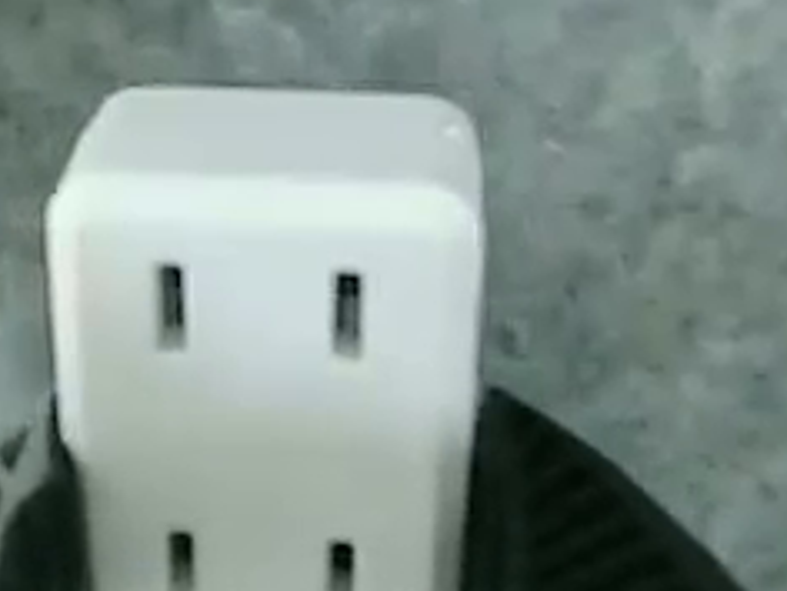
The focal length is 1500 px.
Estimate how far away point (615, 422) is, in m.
0.142
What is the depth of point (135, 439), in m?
0.114
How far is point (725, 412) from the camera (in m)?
0.138
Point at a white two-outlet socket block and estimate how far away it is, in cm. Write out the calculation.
Pixel: (268, 295)
Opposite edges: (65, 424), (471, 424)
Size in the image = 471 − 65 = 406 px
Actual size ≈ 3.1 cm
Depth = focal length × actual size / size in the image = 1500 × 3.1 / 406 = 11.5 cm
